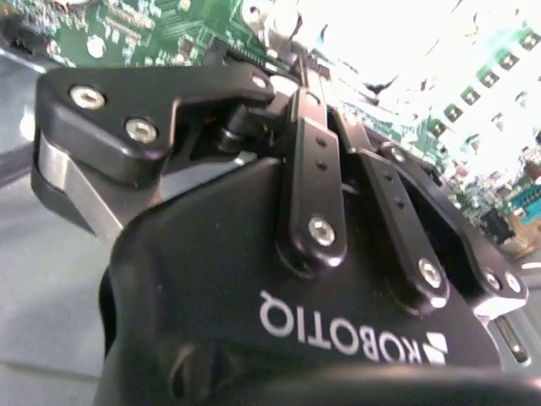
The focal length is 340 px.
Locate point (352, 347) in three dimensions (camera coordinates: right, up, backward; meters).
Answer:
(0.017, -0.030, -0.068)

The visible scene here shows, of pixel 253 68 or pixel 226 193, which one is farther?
pixel 253 68

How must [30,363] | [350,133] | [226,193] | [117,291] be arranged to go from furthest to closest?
[30,363]
[350,133]
[226,193]
[117,291]

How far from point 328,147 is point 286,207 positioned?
3.5cm

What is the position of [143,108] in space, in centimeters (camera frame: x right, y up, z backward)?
(-3.4, 2.4, -9.0)

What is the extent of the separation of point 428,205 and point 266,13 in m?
0.100

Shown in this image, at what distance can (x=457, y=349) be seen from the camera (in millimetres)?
79

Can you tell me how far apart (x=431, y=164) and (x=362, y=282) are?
0.150 meters

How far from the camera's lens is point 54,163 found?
0.090m

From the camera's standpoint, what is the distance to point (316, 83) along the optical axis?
15.0 centimetres

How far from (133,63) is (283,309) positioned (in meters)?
0.136

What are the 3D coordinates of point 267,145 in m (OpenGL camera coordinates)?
(-0.001, 0.020, -0.131)

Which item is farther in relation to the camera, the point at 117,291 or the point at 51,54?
the point at 51,54

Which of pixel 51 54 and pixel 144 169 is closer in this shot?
pixel 144 169

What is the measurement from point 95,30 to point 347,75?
0.114 metres

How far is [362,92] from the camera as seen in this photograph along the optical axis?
0.542ft

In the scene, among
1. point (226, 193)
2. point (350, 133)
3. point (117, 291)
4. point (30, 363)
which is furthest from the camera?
point (30, 363)

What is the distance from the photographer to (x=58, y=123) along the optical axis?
8.1 centimetres

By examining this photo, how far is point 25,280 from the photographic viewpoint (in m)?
0.192

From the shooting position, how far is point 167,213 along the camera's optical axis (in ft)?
0.241

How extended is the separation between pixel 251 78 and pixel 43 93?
7.0 centimetres

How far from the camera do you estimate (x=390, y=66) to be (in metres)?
0.156

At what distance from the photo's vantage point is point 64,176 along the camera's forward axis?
92mm
